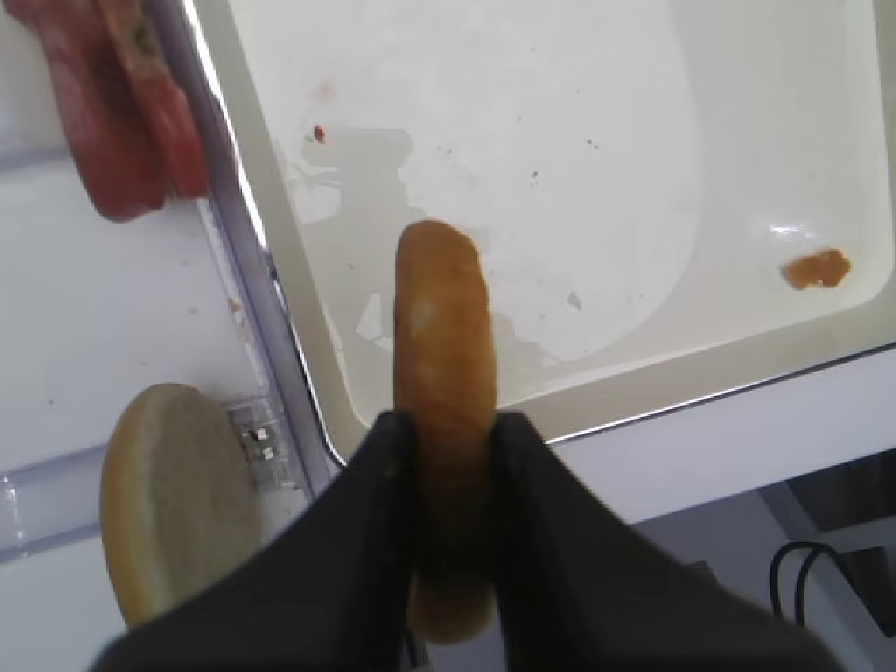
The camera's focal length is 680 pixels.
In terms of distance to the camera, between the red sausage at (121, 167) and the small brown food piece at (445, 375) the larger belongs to the red sausage.
